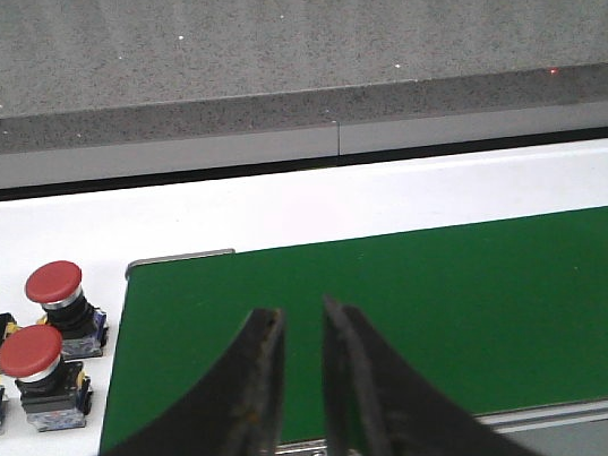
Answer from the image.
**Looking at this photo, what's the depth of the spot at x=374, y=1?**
0.683 meters

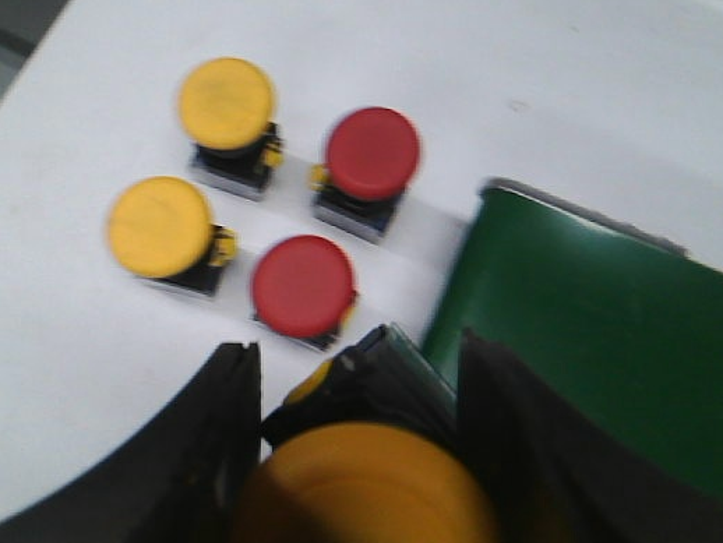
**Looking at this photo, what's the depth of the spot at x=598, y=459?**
0.083 meters

